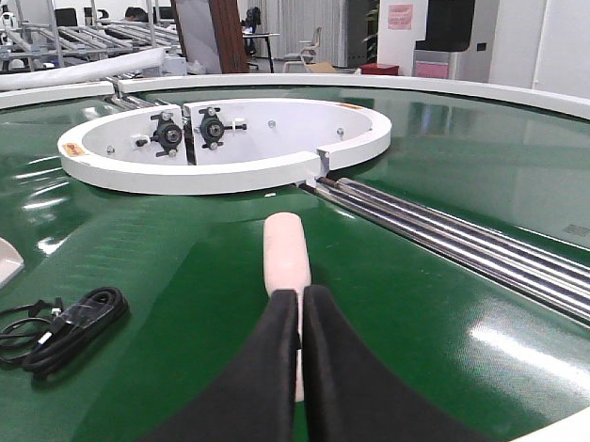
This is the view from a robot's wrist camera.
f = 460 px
**Question:** How much greater is the camera distance to point column 109, row 71 than to point column 267, row 225? A rough figure will do.
**Answer:** It's 1.41 m farther away.

**Question:** Compute the norm of the vector from point column 64, row 107 to point column 535, row 432. A rough figure will do.
**Answer:** Approximately 1.39 m.

**Question:** Can you tell how much farther the camera is from point column 64, row 107 than from point column 342, row 417? A rough figure will do.
**Answer:** Estimated 1.27 m.

